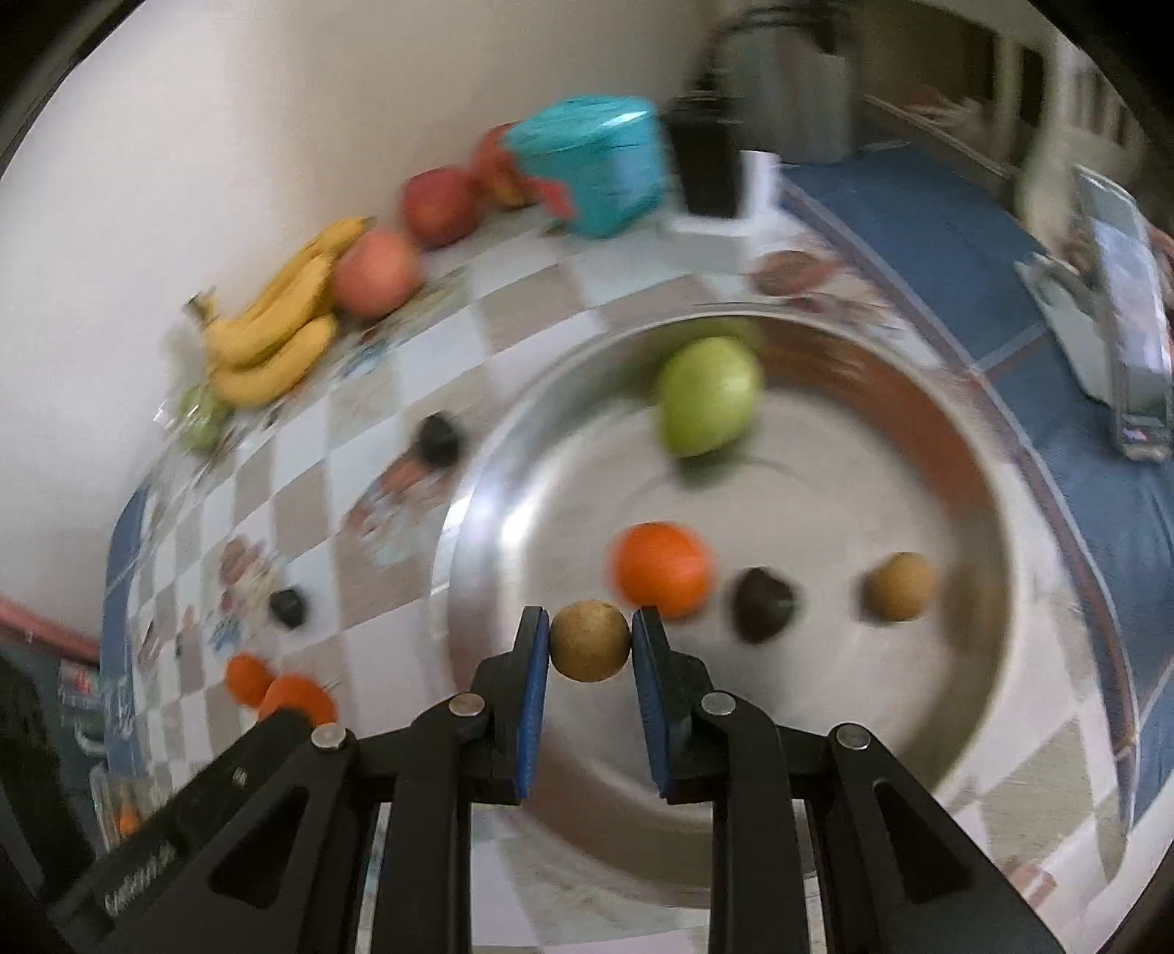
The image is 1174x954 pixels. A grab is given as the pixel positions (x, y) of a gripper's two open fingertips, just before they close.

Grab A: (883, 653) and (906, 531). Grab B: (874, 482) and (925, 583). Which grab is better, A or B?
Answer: A

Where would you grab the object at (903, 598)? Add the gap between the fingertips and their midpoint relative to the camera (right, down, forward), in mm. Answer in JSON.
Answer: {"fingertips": [[872, 538], [916, 647]], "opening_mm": 47, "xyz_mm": [120, 34, 141]}

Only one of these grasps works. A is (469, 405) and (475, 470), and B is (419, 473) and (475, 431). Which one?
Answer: B

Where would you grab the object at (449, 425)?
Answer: [[417, 483], [474, 412]]

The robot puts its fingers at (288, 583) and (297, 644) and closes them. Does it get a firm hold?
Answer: Yes

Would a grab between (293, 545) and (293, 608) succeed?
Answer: No

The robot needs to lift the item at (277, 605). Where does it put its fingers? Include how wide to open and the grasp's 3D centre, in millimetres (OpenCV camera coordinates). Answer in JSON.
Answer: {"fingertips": [[289, 645], [301, 575]], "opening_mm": 45, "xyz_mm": [-179, 65, 232]}

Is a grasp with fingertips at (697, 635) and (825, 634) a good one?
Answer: Yes

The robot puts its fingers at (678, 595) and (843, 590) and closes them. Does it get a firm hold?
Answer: Yes

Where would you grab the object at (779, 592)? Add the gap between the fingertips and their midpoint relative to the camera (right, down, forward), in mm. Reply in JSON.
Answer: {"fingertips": [[709, 577], [814, 636]], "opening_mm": 48, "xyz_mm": [67, 38, 158]}

